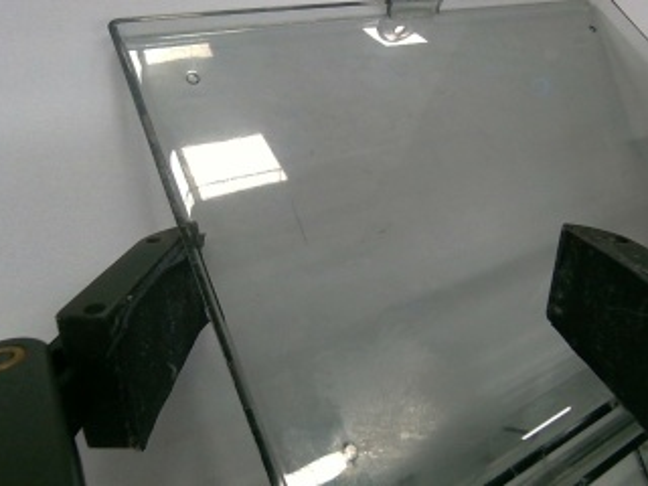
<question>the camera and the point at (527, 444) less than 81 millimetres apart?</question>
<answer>no</answer>
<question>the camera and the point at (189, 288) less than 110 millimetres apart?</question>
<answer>yes</answer>
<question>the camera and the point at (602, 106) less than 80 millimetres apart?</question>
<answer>no</answer>
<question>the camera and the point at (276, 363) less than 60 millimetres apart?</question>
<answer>no</answer>
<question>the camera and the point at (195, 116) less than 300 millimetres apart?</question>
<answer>yes</answer>
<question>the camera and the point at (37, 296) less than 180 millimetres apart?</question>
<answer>yes</answer>
